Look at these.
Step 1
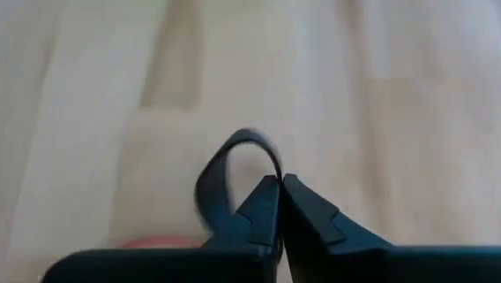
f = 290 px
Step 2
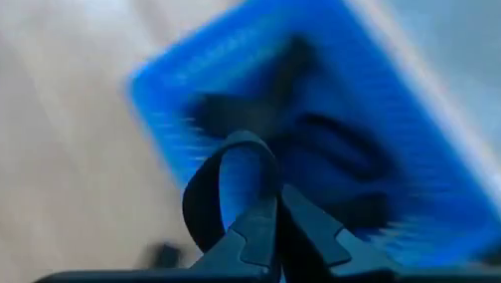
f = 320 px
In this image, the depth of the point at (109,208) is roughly 20.9 cm.
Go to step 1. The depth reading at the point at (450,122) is 14.8 cm.
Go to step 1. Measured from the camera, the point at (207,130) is 14.4 cm away.
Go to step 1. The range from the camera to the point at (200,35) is 15.9 cm.
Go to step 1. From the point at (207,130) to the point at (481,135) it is 14.2 cm.
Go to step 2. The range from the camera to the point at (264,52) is 19.4 cm.
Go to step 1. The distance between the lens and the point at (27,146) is 13.9 cm.
